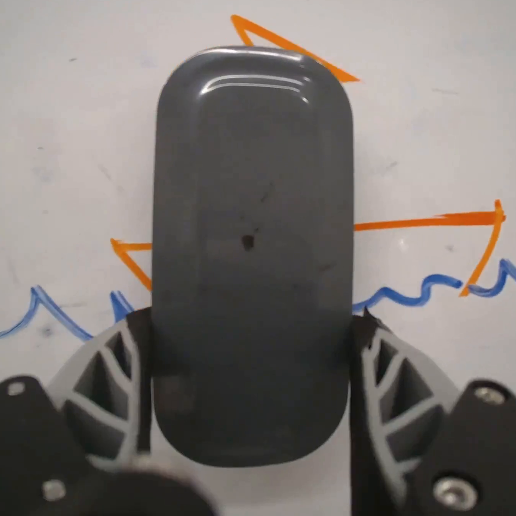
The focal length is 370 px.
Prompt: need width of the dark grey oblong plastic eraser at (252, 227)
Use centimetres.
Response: Around 5.9 centimetres, I'd say.

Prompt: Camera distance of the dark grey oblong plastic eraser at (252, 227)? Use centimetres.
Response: Roughly 10.8 centimetres from the viewpoint.

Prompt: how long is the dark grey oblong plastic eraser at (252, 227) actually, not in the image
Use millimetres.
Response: Roughly 128 millimetres.

